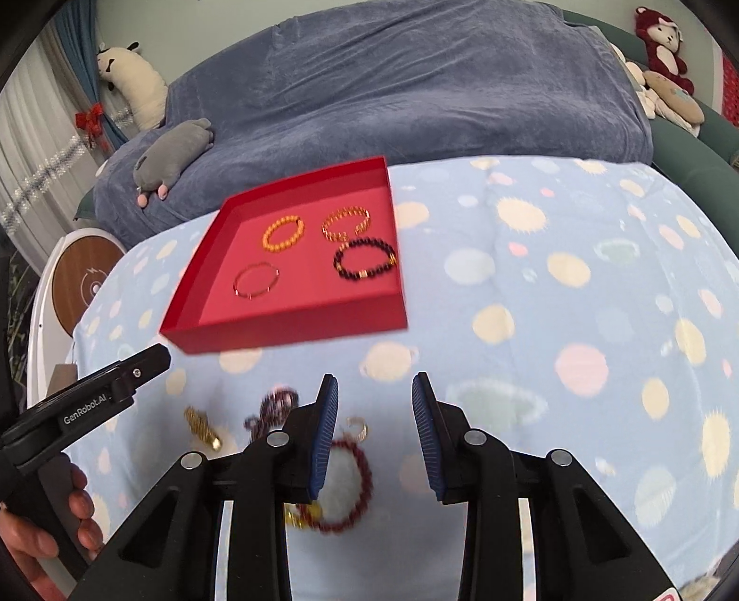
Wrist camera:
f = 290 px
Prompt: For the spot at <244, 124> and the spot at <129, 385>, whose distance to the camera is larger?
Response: spot at <244, 124>

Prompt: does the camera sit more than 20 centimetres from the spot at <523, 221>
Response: Yes

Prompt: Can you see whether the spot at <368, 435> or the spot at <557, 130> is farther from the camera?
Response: spot at <557, 130>

